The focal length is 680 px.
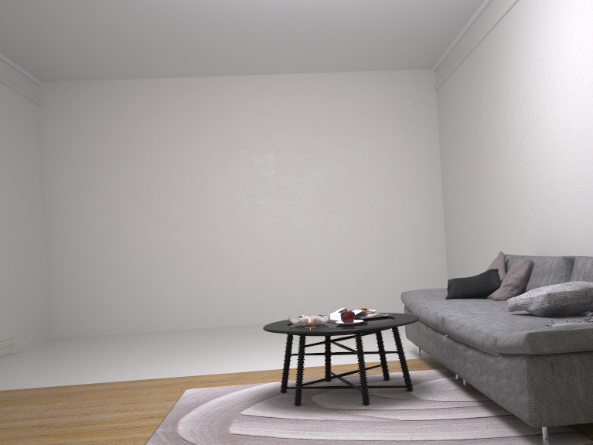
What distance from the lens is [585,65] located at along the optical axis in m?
4.54

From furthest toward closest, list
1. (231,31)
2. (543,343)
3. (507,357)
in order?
1. (231,31)
2. (507,357)
3. (543,343)

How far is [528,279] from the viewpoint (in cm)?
477

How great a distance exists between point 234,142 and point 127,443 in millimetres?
5979

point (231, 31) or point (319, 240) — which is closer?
point (231, 31)

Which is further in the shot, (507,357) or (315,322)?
(315,322)

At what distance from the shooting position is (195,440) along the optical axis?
3.26 m

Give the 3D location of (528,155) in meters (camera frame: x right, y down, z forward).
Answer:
(1.97, -0.57, 5.71)

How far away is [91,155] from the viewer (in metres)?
8.94

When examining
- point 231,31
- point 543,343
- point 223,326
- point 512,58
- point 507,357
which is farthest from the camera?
point 223,326

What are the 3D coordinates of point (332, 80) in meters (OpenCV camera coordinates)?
(0.47, -1.85, 9.02)

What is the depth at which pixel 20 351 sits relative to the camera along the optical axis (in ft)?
25.0

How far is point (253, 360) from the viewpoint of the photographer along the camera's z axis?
19.1 ft

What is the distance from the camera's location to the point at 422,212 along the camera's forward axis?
8955 mm

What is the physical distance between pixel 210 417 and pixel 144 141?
581 cm

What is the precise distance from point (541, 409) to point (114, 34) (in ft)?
19.6

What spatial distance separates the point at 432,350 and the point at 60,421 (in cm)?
232

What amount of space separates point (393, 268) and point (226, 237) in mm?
2205

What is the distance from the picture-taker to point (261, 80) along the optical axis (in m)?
9.01

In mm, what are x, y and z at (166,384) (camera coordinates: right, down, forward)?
(-914, 1144, 4903)

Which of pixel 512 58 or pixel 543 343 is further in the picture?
pixel 512 58

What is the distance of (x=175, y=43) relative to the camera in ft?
24.9

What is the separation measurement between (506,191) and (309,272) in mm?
3288
